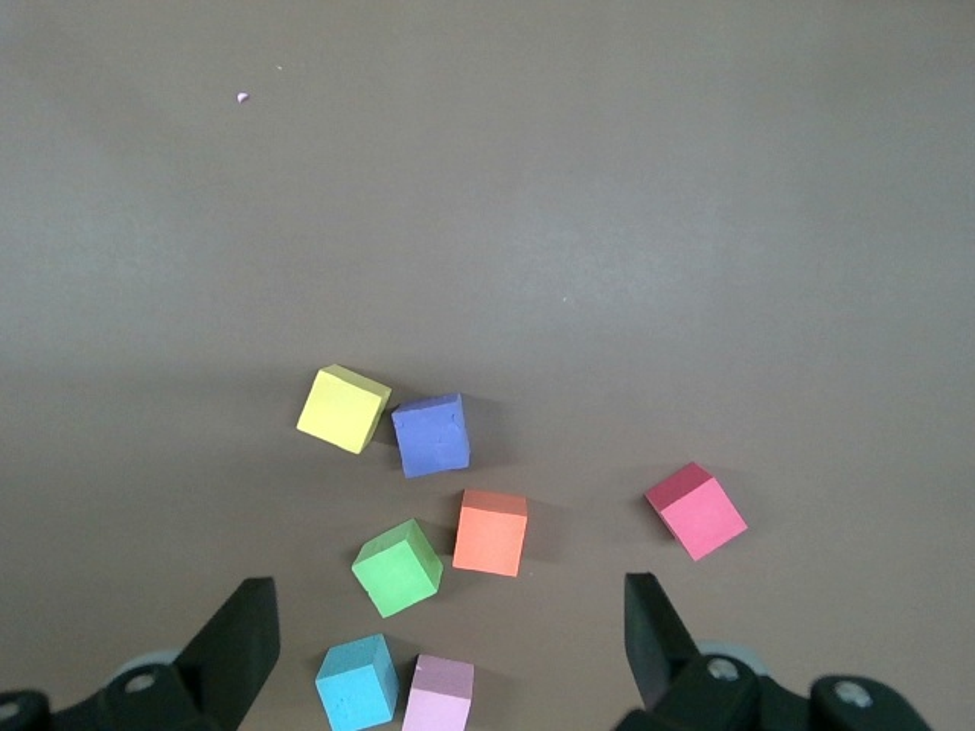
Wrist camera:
Reading the image from its right edge, does the green block at (398, 567) come later than the pink block at (692, 503)? Answer in JSON.
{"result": "yes"}

To crop this photo so the pink block at (692, 503) is cut out but the green block at (398, 567) stays in, which side should be trimmed: right or left? Answer in JSON.
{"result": "right"}

